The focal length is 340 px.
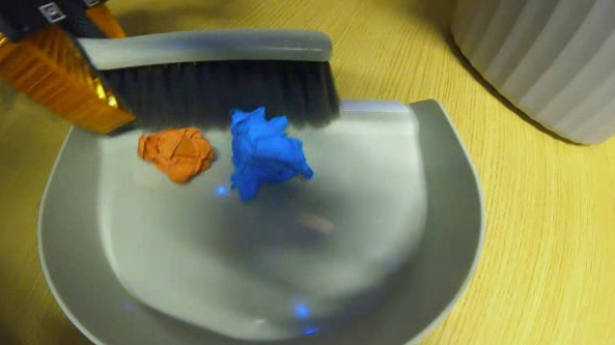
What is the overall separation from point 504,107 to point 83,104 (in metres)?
0.282

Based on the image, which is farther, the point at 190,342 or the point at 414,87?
the point at 414,87

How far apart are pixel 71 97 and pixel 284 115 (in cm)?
11.2

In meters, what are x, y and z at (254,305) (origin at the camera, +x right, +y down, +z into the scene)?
(-0.023, 0.069, 0.139)

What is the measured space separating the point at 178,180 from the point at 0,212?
15.4 centimetres

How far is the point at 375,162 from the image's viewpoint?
0.568ft

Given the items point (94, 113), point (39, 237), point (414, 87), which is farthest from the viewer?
point (414, 87)

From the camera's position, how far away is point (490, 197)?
18.4cm

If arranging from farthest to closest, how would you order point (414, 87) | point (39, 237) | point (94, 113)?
point (414, 87)
point (94, 113)
point (39, 237)

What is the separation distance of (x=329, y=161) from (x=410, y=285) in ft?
0.267

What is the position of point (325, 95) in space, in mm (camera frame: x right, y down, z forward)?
(10, -46, 171)

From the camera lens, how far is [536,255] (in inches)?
6.54

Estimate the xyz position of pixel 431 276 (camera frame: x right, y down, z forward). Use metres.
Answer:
(0.055, 0.047, 0.128)

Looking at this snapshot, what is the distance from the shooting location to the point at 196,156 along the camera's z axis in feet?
0.553

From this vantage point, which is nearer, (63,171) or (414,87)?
(63,171)

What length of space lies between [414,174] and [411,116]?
0.129ft

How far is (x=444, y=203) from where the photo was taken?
0.149m

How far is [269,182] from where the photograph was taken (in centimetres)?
16.8

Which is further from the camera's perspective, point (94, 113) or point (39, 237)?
point (94, 113)

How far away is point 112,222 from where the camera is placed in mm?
156

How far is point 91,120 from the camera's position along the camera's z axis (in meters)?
0.149

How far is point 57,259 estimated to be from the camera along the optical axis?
112 mm

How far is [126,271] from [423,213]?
155 millimetres
